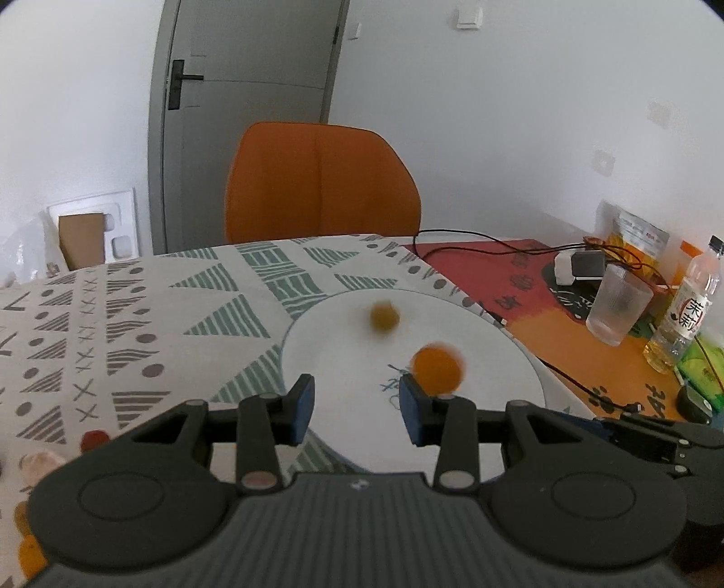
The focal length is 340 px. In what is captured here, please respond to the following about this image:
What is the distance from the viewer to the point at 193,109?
1.175 metres

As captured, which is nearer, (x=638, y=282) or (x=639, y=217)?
(x=638, y=282)

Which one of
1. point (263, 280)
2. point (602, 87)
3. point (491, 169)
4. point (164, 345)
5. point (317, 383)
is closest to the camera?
point (317, 383)

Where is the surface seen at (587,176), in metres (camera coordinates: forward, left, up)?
(0.632, -0.549, 0.305)

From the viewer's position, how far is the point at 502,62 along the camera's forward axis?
2.364 feet

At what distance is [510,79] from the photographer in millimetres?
724

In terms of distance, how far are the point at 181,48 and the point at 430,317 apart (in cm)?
152.9

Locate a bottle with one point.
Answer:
(688, 311)

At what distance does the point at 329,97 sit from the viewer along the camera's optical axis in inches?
58.17

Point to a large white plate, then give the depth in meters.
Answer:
(326, 343), 0.266 meters

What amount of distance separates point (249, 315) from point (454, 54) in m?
1.069

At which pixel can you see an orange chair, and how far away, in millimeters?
[321,181], 736 millimeters

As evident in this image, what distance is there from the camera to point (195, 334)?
274mm

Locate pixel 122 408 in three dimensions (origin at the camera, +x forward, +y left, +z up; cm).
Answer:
(19.2, 17.2, -7.7)

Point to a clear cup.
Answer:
(617, 307)

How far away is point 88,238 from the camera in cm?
113.8

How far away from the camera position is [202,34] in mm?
984

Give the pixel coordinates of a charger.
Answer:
(575, 266)

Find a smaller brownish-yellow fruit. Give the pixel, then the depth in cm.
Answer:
(383, 317), 30.7 cm

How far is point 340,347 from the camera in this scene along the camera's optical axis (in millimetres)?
272

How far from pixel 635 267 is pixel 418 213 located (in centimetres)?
52.1

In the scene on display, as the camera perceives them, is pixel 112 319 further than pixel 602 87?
No

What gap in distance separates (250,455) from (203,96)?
5.233ft
